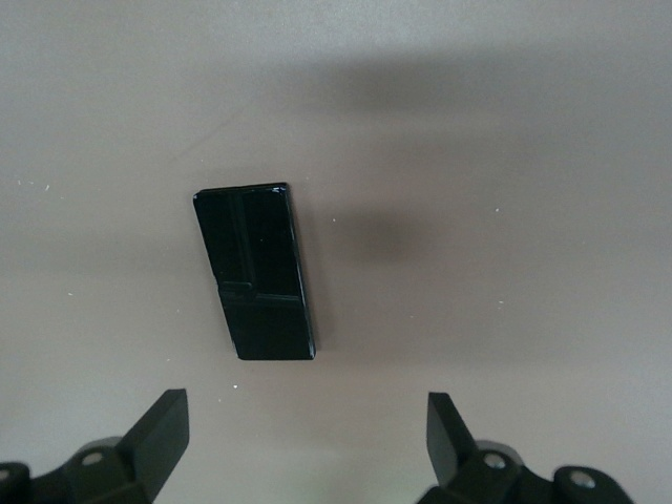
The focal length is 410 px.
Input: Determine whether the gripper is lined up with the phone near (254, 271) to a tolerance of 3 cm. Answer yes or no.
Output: no
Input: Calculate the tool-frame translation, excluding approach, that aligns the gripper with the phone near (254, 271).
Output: 0.054 m to the left and 0.027 m up
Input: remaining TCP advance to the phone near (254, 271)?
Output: 0.161 m
